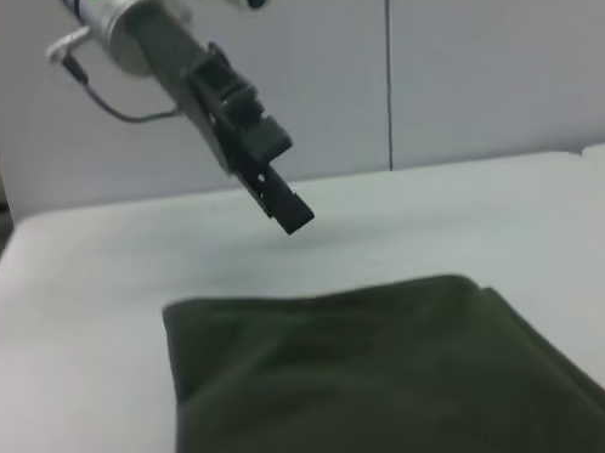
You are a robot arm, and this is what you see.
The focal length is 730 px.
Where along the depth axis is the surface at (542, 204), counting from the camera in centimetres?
69.7
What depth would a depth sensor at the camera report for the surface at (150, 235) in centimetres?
69.5
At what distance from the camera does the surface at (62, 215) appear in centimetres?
75.7
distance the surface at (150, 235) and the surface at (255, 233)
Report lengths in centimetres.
10.0
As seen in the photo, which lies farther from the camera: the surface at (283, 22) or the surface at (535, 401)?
surface at (283, 22)
